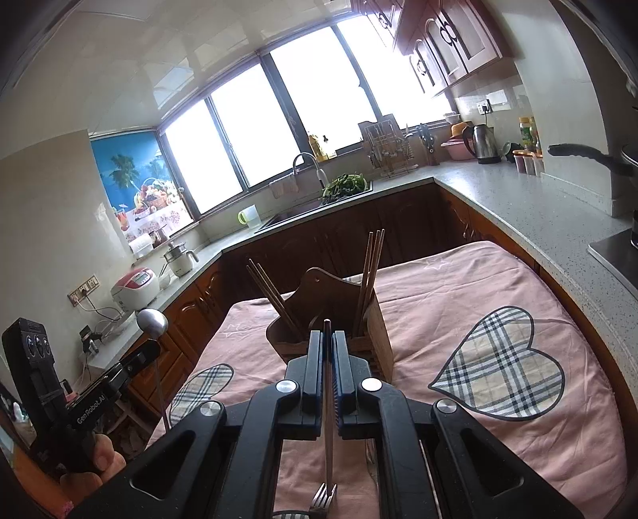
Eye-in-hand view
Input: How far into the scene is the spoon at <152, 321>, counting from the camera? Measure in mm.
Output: Around 191 mm.
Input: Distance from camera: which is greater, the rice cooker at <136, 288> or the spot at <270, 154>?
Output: It would be the spot at <270, 154>.
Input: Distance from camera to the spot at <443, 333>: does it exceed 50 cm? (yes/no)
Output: no
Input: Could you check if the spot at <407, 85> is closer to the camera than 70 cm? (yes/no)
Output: no
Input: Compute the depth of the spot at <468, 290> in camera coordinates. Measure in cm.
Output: Around 41.7 cm.
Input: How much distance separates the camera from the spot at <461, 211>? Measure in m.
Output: It's about 0.857 m away.
